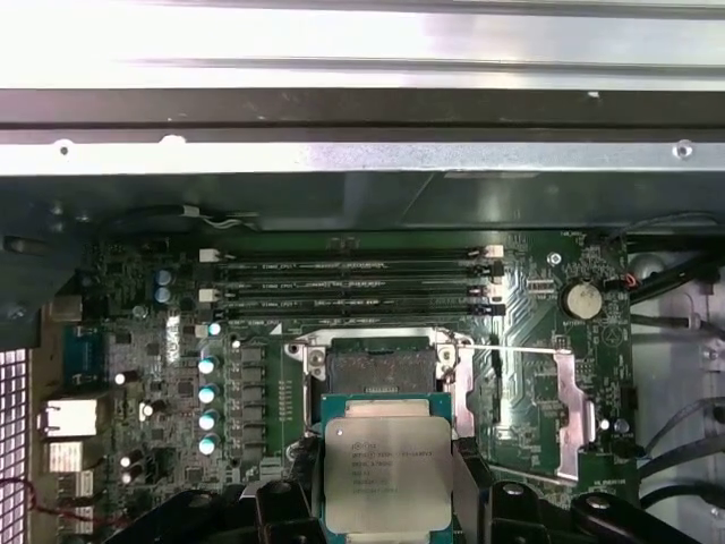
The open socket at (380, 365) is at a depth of 24 centimetres.
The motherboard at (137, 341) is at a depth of 24 centimetres.
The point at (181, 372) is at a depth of 24 centimetres.
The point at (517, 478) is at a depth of 24 centimetres.
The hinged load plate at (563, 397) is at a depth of 20 centimetres.
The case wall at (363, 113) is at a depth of 10 centimetres.
